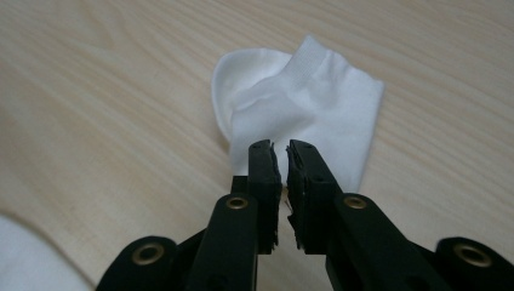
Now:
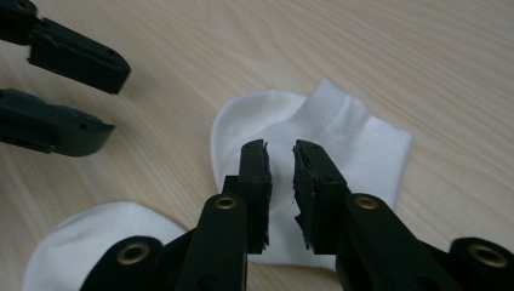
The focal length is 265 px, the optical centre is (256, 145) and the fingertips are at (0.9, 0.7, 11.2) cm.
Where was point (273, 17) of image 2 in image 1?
[127, 6]
